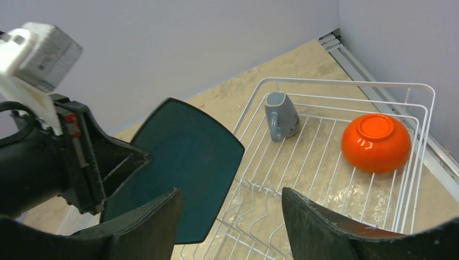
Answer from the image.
**If arms enter from the left and right edges of the photo and the nearer arm always does the grasp, should the right arm take the orange bowl at <375, 141>?**
yes

**Suppose a grasp at the current spot misses the grey-blue mug. Seen from the camera, which side of the empty grasp is the grey-blue mug on, right or left?**
right

